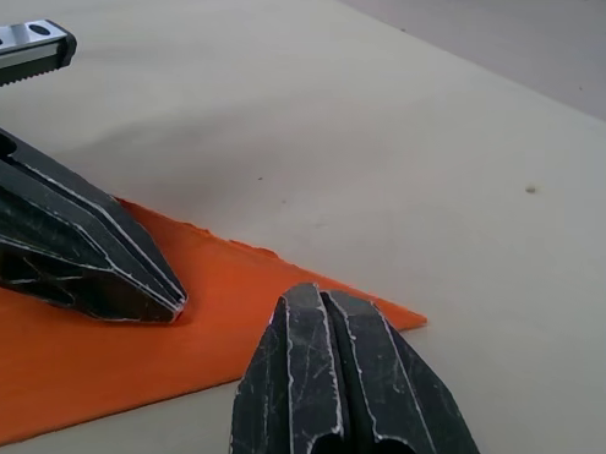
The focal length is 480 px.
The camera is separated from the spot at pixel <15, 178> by 10.5 centimeters.
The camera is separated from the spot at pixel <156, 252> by 11.4 centimeters.
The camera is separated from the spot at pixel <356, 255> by 12.7 centimeters.
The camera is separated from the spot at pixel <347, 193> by 14.5 centimeters.
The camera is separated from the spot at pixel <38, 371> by 10.3 centimeters.
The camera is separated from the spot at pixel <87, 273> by 10.4 centimeters.
